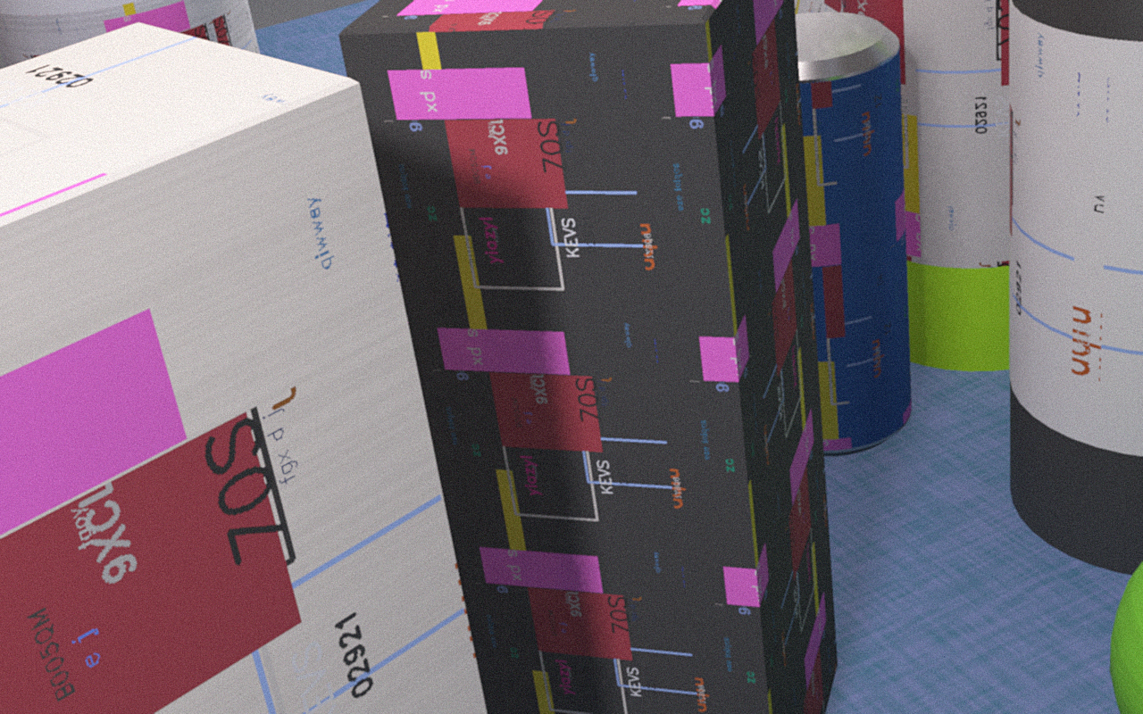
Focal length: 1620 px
<question>Is distance camera to the spot at 227,291 smaller than 10cm?</question>
<answer>nope</answer>
<question>Which object lies further away from the lens, the spot at 798,393 or the spot at 959,177? Answer in a sentence.</question>
<answer>For the spot at 798,393 versus the spot at 959,177, the deeper object is the spot at 959,177.</answer>
<question>Tell me the distance from the viewpoint to the spot at 355,560. Answer in a sentence.</question>
<answer>The distance between the lens and the spot at 355,560 is 25.0cm.</answer>
